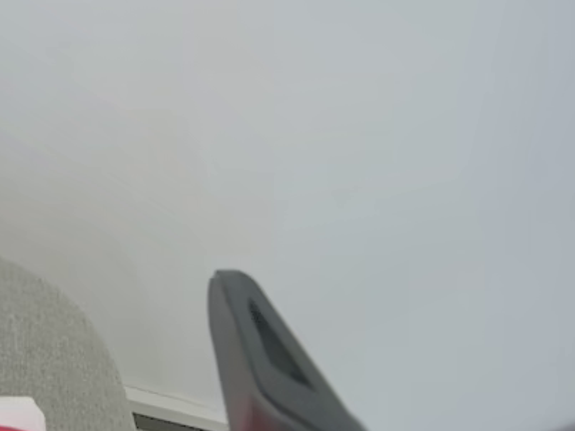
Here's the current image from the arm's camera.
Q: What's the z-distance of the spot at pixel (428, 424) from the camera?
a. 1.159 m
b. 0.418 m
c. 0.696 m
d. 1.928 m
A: c. 0.696 m
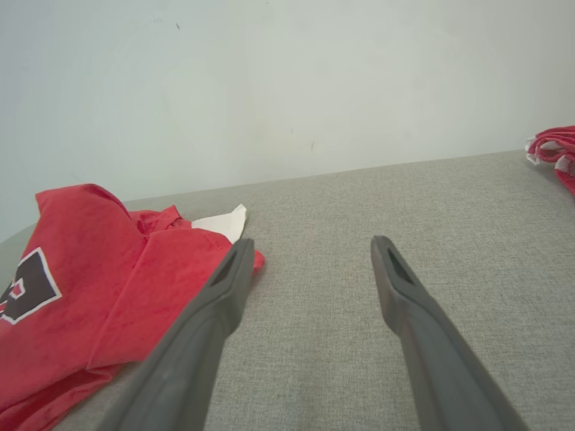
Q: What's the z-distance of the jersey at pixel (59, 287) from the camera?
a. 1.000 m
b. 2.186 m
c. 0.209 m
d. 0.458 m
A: c. 0.209 m
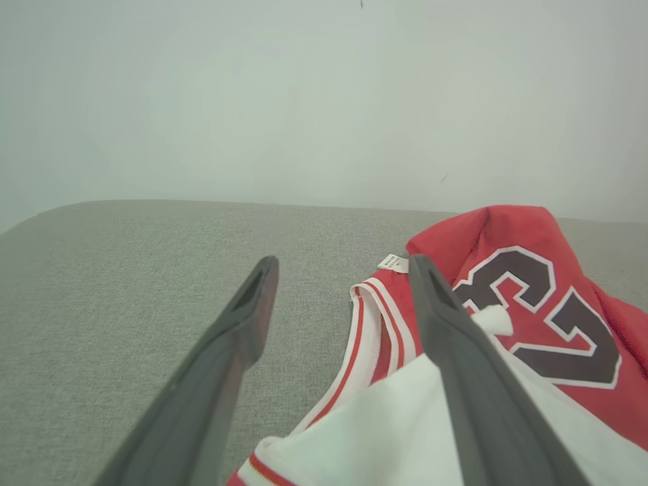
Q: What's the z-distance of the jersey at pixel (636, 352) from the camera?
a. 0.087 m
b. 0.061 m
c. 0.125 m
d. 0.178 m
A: d. 0.178 m
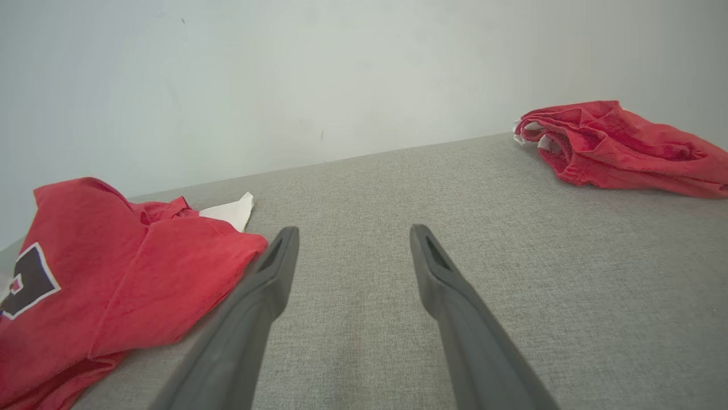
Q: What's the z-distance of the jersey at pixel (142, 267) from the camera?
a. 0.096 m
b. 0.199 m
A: b. 0.199 m
